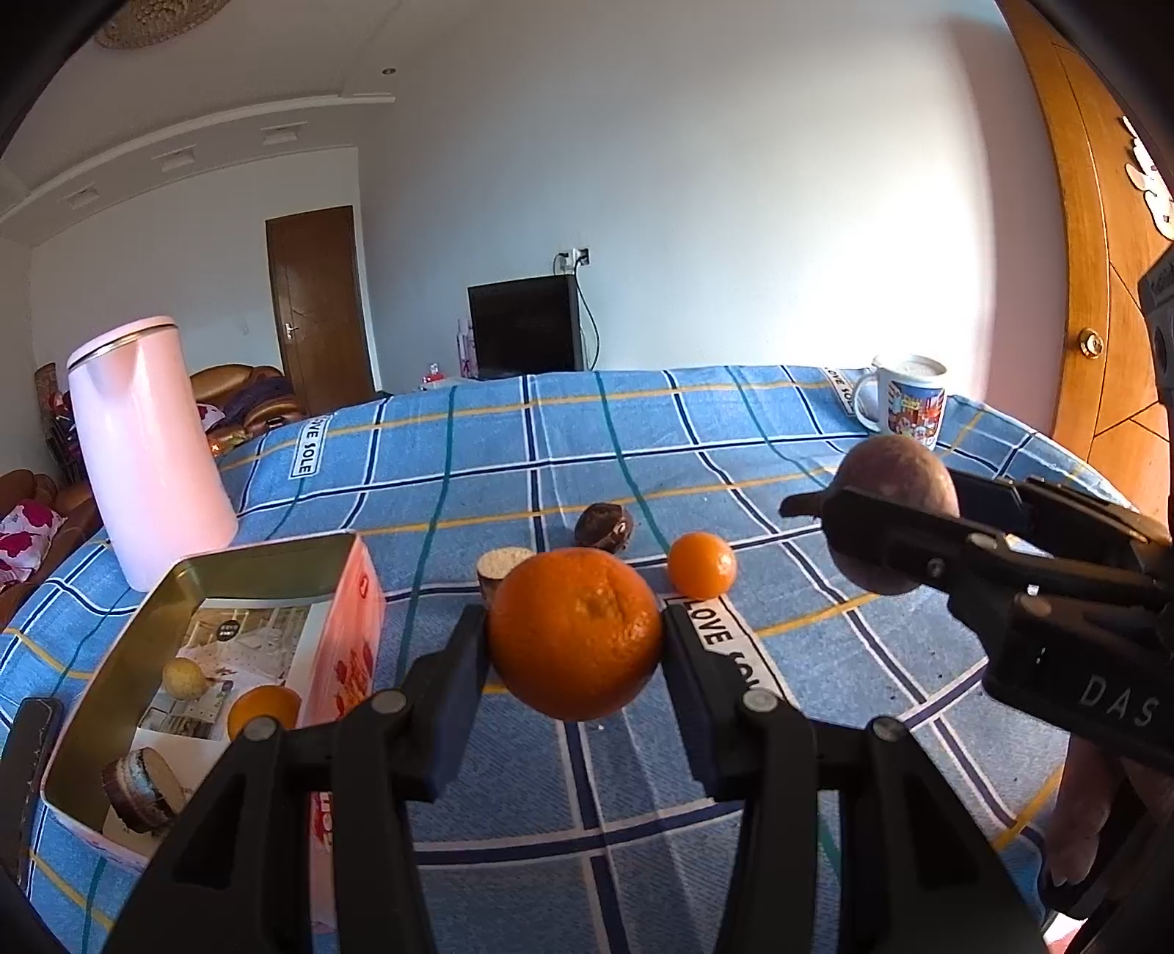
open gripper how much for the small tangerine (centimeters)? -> Around 3.8 centimetres, I'd say.
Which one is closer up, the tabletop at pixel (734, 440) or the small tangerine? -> The small tangerine is nearer the lens.
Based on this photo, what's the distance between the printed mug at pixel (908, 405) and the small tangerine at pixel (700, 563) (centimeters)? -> About 35.1 centimetres, straight-line.
